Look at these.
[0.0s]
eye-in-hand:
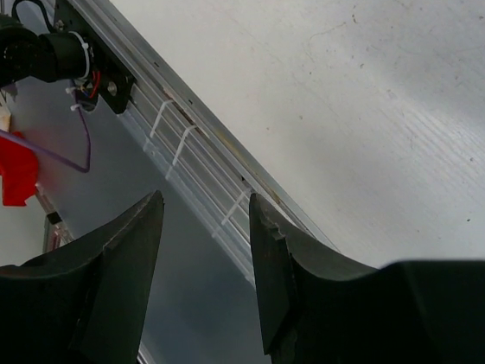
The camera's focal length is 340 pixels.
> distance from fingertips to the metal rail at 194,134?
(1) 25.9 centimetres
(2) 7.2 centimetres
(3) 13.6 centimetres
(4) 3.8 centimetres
(1) 25.9 centimetres
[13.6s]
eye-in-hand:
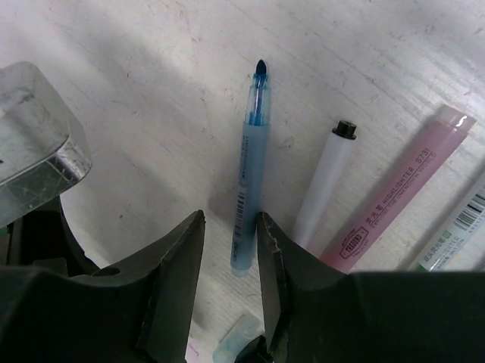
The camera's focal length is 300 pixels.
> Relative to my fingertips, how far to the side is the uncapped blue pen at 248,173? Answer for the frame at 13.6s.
0.9 centimetres right.
